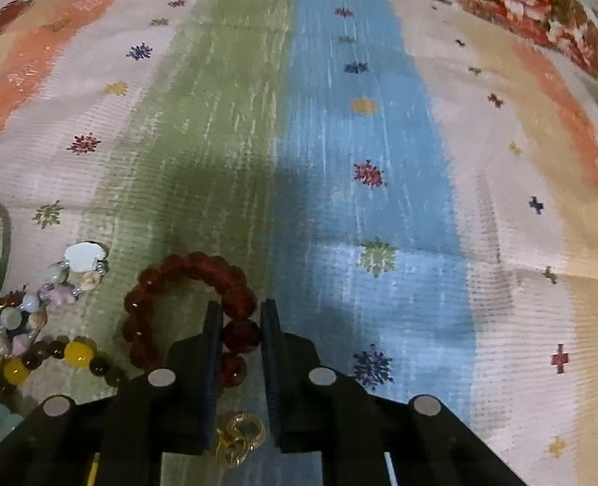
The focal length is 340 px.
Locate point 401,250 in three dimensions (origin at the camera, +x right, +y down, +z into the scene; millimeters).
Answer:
(59, 4, 188)

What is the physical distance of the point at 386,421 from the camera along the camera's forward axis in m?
0.070

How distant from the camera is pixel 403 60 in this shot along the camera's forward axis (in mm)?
283

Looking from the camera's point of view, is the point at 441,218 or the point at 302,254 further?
the point at 441,218

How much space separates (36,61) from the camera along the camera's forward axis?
22.9 centimetres

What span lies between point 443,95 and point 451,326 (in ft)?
0.660

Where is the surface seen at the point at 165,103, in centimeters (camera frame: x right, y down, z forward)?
(-9.4, -10.1, 21.8)

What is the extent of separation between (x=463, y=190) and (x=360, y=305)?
11.6 cm

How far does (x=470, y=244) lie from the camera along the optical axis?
197 millimetres

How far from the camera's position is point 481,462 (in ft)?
0.169

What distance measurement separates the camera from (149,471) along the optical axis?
1.79 inches

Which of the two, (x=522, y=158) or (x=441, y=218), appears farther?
(x=522, y=158)

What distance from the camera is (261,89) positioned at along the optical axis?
0.236 m

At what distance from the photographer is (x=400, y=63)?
279 millimetres

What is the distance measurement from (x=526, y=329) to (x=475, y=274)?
0.053 m

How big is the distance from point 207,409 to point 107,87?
10.13 inches

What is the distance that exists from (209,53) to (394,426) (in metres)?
0.290

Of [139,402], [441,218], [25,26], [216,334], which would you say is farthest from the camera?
[25,26]

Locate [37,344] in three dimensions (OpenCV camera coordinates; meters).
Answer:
(-0.127, 0.053, 0.128)

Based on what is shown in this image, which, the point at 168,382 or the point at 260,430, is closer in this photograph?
the point at 168,382

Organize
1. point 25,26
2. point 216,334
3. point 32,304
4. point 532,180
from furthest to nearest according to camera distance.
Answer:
1. point 25,26
2. point 532,180
3. point 32,304
4. point 216,334

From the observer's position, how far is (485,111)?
265 millimetres

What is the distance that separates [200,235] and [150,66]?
0.170 metres
